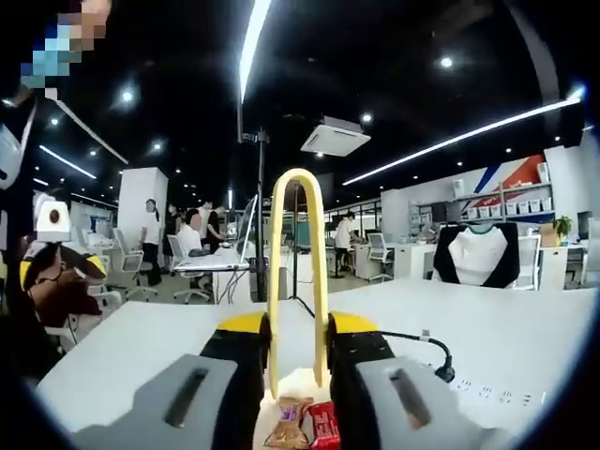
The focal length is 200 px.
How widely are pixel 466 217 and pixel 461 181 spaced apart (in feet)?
2.869

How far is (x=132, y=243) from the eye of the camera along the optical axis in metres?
3.166

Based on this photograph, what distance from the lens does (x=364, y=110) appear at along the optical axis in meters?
2.596

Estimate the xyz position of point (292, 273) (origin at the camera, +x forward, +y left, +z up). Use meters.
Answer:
(2.019, 0.060, -0.513)

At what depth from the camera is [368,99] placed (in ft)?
7.701

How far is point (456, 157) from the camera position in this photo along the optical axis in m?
3.404

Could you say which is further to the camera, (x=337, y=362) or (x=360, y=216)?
(x=360, y=216)

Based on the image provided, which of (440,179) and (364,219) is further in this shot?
(364,219)

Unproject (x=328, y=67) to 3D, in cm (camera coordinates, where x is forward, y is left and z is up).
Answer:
(183.1, -37.4, 190.2)

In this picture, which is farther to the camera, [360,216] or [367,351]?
[360,216]

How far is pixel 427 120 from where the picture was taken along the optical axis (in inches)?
98.24

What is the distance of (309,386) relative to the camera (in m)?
0.193

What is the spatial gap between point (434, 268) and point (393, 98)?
260.8cm

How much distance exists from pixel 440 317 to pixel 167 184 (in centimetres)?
580.8

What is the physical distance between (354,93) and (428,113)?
1.337 m

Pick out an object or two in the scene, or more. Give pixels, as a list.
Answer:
- power strip (487,396)

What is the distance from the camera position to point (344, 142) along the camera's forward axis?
300.5 cm

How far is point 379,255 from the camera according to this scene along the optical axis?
3.426 metres
